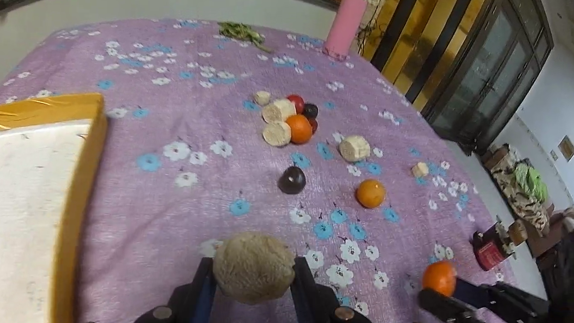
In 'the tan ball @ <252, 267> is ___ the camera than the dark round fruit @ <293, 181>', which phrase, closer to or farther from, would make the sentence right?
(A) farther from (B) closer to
(B)

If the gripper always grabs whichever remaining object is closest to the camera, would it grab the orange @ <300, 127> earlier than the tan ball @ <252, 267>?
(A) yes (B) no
(B)

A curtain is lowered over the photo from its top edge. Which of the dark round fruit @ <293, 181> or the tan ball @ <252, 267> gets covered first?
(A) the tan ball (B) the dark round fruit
(B)

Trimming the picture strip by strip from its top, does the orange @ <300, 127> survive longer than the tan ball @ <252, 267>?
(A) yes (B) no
(B)

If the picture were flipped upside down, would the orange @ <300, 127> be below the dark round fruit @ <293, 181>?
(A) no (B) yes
(B)

